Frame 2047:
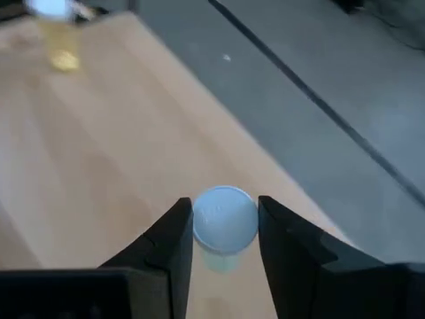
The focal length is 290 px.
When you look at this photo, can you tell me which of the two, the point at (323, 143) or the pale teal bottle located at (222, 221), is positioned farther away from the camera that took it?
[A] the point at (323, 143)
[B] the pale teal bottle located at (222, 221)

A

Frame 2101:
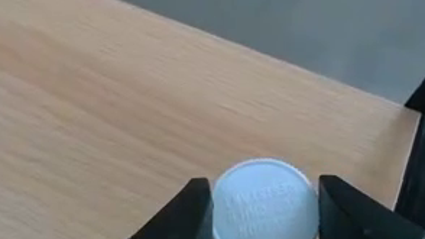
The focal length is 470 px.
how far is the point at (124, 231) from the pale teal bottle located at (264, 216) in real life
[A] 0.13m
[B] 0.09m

B

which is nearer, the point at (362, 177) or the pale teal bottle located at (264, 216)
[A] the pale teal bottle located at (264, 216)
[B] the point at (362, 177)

A

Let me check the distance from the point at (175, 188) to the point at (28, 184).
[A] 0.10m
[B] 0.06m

B

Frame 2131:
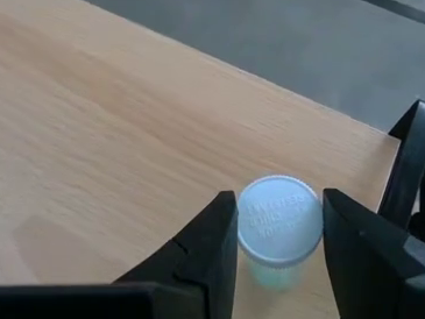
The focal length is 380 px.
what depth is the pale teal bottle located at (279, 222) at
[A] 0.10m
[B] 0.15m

A

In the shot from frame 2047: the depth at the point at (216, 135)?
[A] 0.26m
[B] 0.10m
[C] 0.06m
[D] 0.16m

A

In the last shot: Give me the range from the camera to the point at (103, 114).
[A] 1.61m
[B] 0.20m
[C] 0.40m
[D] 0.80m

B

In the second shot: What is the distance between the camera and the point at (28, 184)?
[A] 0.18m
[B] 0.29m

A

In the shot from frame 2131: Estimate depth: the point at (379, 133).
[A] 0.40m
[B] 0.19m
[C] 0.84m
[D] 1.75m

B

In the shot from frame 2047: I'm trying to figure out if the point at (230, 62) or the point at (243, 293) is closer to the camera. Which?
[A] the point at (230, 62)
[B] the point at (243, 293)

B

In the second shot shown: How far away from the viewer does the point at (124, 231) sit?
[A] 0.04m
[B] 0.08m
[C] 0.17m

C

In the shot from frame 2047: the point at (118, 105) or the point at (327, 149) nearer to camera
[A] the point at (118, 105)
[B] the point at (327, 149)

A

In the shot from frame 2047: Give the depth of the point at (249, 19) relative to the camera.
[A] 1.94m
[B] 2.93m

A

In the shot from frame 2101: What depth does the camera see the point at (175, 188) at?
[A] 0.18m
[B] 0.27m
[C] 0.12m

A

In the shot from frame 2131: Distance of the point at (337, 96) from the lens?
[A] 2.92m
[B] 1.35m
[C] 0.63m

B

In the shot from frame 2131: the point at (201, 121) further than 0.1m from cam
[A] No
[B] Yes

B

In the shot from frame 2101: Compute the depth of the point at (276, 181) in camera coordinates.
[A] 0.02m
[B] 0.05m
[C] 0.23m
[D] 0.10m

D

